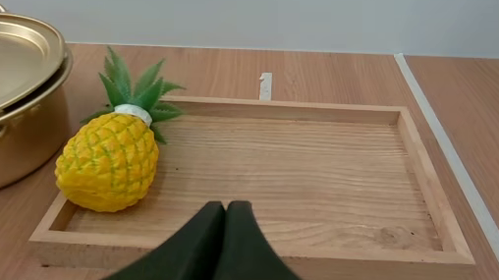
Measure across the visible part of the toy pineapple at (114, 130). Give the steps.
Real size: about 5.1 cm
Endpoints: (88, 118), (158, 150)
Size in pixels = sqrt((158 - 88)^2 + (150 - 118)^2) = 77 px
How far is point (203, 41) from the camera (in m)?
0.480
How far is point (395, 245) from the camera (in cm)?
24.5
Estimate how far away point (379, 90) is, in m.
0.413
